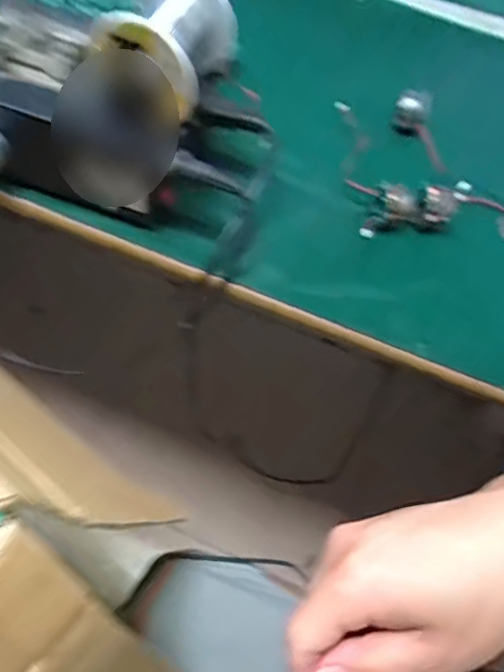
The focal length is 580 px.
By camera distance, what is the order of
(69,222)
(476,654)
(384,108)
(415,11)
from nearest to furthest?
(476,654) < (69,222) < (415,11) < (384,108)

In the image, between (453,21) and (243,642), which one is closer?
(243,642)

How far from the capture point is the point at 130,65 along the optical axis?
1.089 feet

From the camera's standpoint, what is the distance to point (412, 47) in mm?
653

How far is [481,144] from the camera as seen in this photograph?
2.540 ft

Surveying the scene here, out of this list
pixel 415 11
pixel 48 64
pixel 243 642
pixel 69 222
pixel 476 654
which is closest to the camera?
pixel 476 654

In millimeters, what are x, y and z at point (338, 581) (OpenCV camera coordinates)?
(39, 112, 262)

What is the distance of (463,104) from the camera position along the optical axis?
72.8cm

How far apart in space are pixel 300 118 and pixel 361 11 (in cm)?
15.9

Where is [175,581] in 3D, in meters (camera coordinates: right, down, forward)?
(-0.077, 0.246, 0.567)

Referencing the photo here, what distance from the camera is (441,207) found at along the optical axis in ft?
1.452

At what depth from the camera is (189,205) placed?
445mm

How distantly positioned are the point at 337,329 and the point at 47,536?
225 mm

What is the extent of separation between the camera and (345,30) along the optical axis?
0.659 metres

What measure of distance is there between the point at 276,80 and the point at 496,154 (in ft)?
0.974

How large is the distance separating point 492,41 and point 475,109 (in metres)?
0.114

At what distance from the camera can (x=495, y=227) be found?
0.456 meters

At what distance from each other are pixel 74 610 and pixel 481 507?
218 mm

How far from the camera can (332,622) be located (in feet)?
0.860

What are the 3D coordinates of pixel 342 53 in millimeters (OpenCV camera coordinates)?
(101, -320, 682)

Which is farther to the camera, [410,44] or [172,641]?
[410,44]

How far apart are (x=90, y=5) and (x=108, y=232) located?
0.244 metres

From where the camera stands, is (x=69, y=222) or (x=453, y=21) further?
(x=453, y=21)
